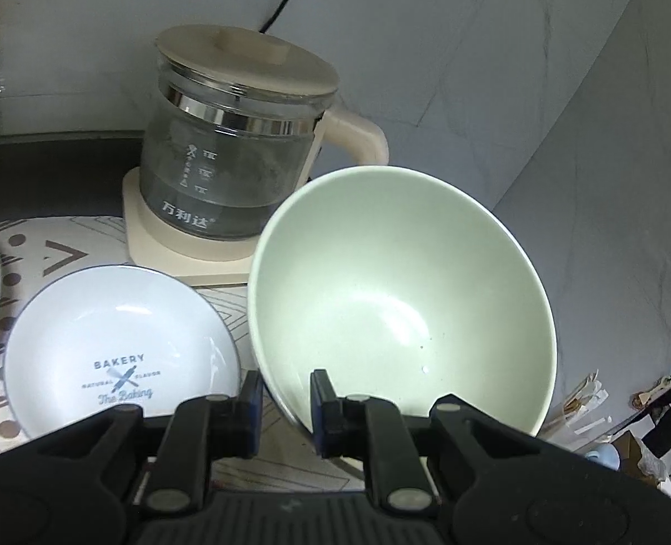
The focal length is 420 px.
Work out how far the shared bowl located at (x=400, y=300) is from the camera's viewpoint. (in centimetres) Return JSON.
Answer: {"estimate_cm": 22.9}
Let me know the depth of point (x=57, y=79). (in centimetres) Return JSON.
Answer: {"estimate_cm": 31.8}
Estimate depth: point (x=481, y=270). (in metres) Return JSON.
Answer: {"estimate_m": 0.213}
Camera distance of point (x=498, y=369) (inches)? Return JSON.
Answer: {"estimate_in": 7.9}
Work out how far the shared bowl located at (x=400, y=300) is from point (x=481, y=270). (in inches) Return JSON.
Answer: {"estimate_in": 1.9}
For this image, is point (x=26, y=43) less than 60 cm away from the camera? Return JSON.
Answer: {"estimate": true}
